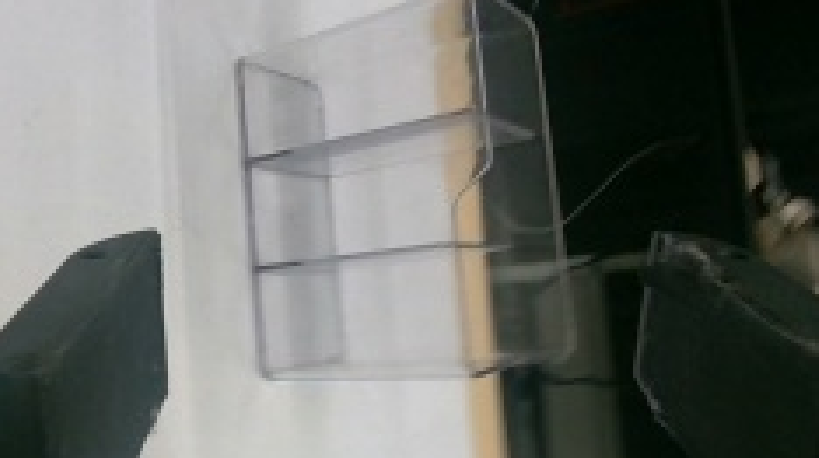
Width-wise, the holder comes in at 121 mm.
